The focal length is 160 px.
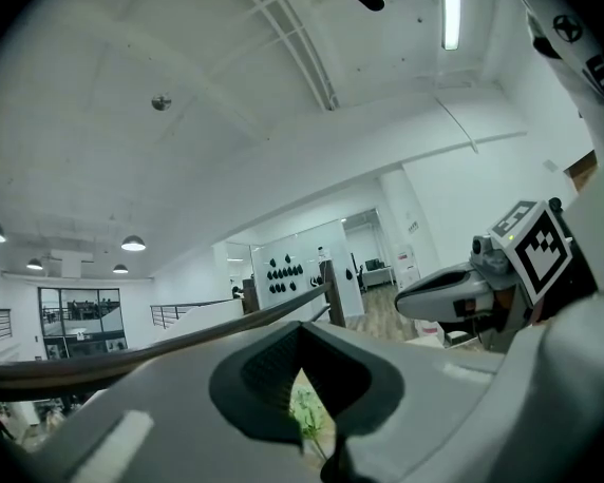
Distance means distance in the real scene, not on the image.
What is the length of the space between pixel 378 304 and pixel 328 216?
256.2 cm

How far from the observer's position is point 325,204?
3.786 meters

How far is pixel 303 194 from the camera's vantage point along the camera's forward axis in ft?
6.704

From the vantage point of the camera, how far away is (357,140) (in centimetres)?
179.7

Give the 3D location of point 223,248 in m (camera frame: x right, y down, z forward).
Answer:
(-1.769, 0.152, 3.356)

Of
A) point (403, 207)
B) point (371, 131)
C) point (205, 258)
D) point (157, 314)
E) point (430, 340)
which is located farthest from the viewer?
point (157, 314)

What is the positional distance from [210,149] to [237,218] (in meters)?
1.373

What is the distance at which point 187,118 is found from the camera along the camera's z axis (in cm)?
167.0

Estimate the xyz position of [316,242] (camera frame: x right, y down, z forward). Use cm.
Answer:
(35.2, 1.3, 391.1)

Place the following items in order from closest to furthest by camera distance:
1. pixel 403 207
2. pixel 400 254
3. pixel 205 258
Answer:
pixel 403 207, pixel 400 254, pixel 205 258

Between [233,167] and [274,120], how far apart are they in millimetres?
1089

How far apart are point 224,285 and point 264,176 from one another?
2.368 m

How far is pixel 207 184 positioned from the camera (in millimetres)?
2932

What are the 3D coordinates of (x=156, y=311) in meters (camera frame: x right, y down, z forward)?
(-4.651, 2.253, 3.761)

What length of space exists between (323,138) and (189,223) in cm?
316.3

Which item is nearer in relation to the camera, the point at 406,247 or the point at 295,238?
the point at 406,247

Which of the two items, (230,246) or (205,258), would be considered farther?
(230,246)

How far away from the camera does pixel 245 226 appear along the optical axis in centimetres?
253.9

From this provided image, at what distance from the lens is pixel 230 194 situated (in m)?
2.605

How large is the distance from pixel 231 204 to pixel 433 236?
289.7cm

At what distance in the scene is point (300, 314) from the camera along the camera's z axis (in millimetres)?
3788

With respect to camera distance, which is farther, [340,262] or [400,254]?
[340,262]

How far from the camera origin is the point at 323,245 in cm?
382.5
